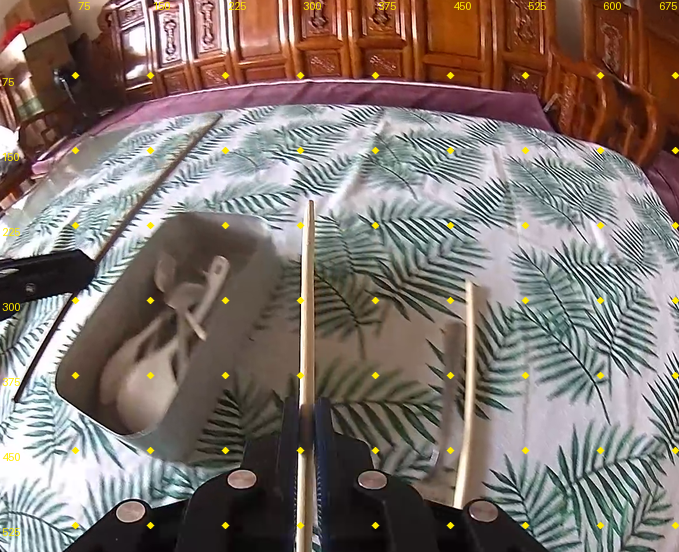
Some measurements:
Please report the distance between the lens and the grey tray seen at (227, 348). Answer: 24.7cm
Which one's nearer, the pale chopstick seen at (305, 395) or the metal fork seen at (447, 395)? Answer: the pale chopstick
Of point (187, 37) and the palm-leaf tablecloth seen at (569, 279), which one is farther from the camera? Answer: point (187, 37)
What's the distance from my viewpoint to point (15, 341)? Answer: 30.1cm
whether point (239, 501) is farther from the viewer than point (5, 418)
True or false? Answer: false
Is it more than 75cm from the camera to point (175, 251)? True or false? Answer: false
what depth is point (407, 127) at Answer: 53.4cm
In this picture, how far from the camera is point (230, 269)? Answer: 33.0cm
